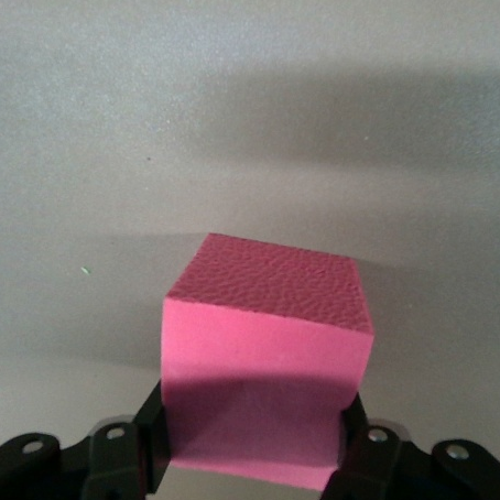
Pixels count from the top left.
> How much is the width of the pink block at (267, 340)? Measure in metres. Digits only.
0.060
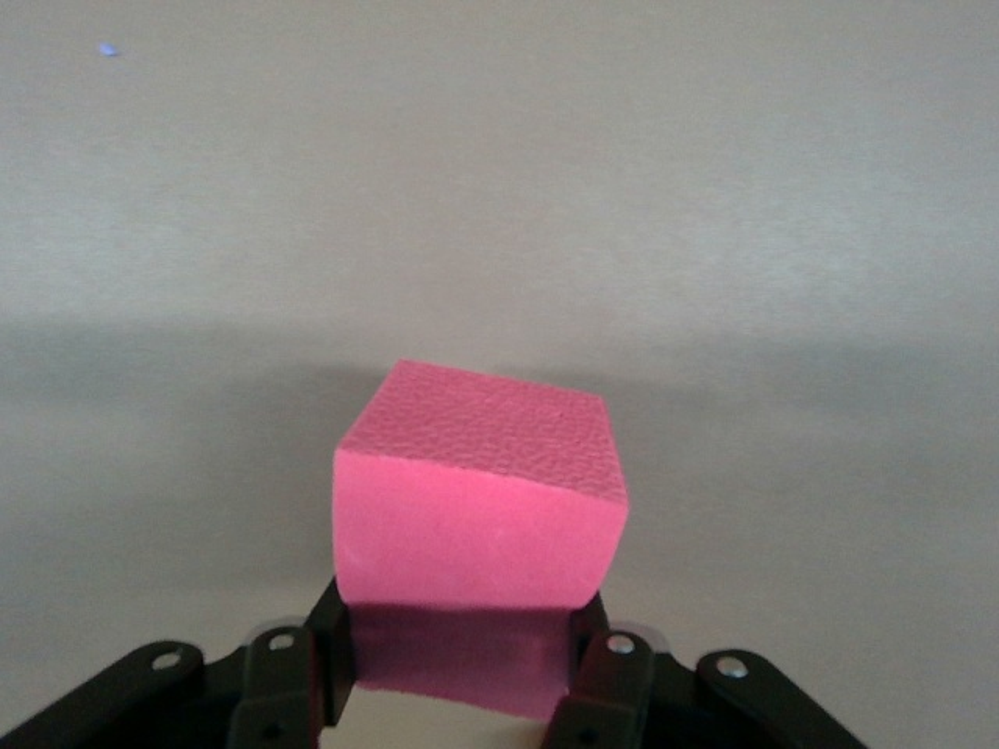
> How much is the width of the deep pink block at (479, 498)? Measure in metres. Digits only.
0.060
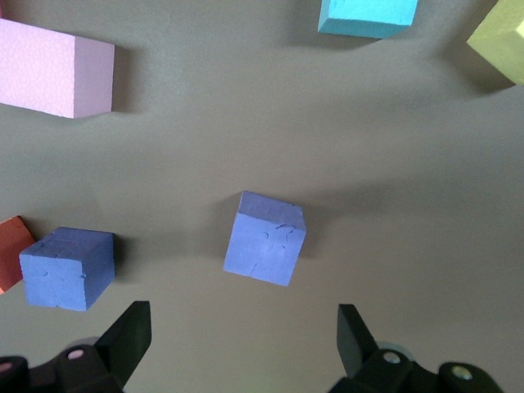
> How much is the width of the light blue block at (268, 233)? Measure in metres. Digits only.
0.061
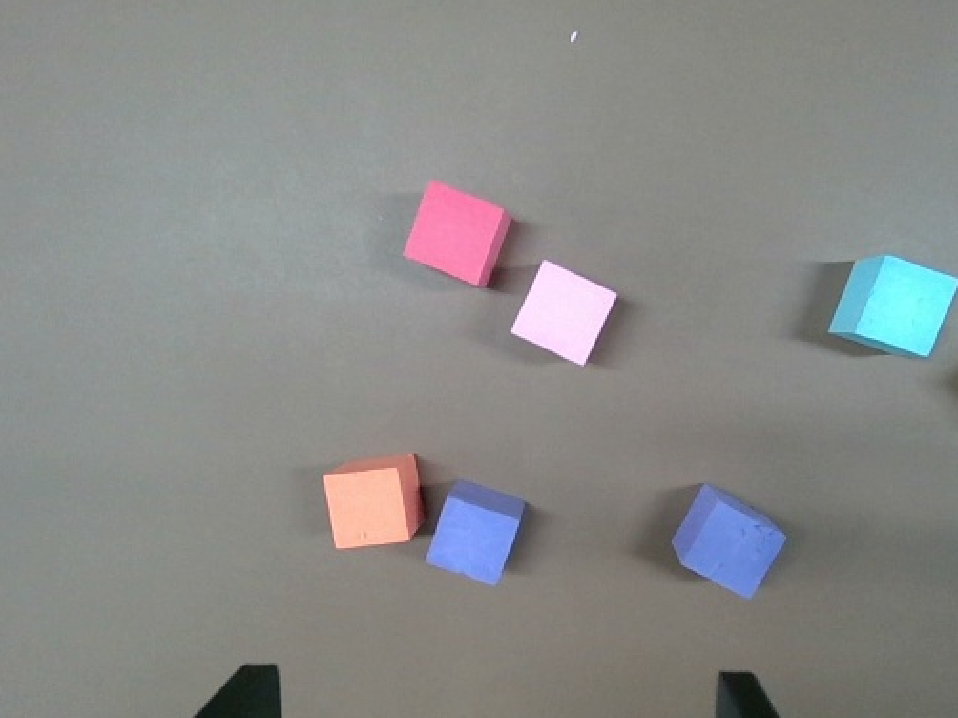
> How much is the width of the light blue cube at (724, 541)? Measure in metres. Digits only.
0.073
